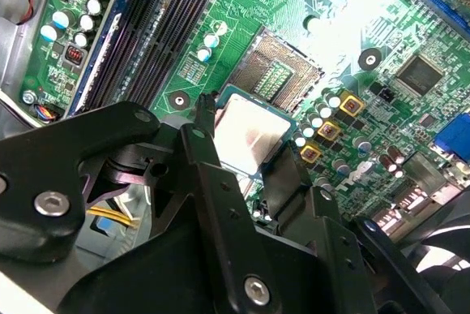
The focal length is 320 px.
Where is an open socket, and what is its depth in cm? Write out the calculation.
Location: (282, 69)
Edge pixels: (245, 54), (306, 94)
Apparent size = sqrt((306 - 245)^2 + (94 - 54)^2) = 73 px
True size ≈ 4.1 cm
Depth = focal length * true size / apparent size = 320 * 4.1 / 73 = 18.0 cm
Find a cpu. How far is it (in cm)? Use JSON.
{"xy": [247, 129], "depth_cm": 14.5}
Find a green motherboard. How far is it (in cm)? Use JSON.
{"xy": [399, 28], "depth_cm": 16.2}
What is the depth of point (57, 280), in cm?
6.2
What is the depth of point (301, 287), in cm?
7.8
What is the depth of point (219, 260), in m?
0.07
